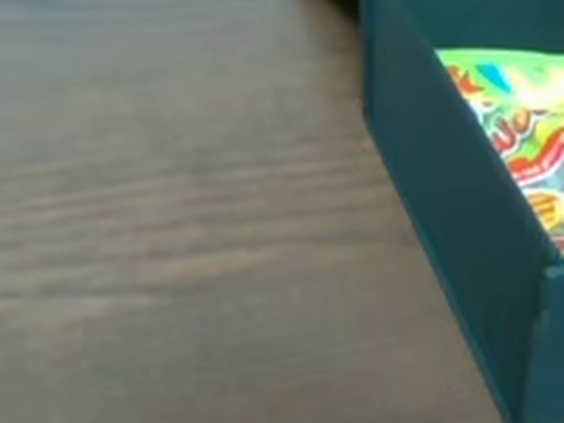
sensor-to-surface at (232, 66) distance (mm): 452
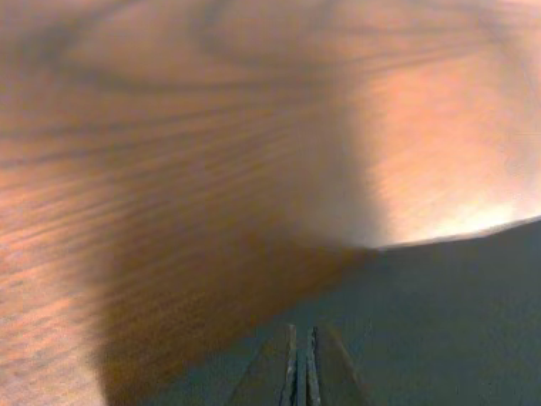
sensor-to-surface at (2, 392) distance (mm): 202
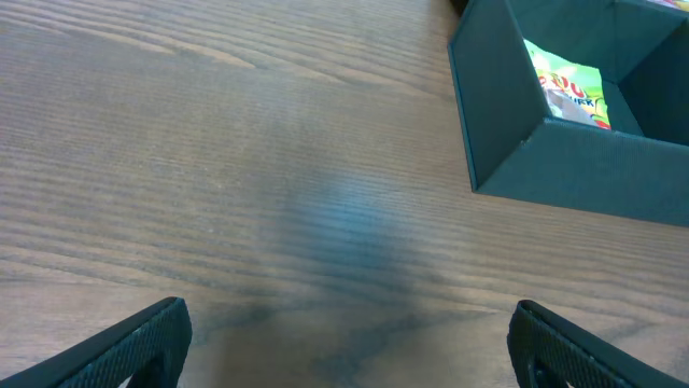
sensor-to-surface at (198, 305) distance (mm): 178
